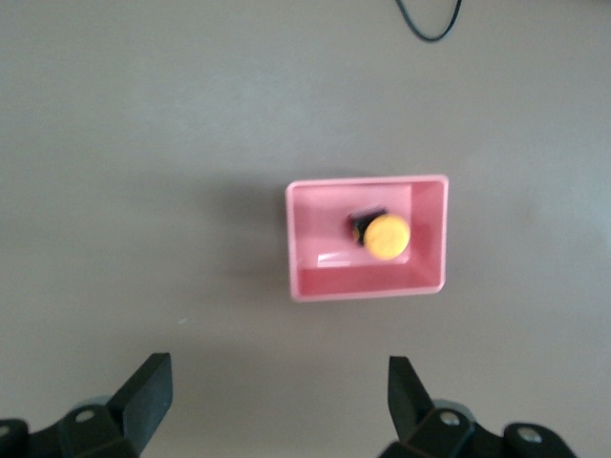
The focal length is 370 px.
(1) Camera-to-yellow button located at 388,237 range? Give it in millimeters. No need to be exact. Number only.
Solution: 323
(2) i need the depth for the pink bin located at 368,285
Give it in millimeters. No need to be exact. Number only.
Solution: 368
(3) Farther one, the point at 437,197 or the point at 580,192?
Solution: point at 580,192
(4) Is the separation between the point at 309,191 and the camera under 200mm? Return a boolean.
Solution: false
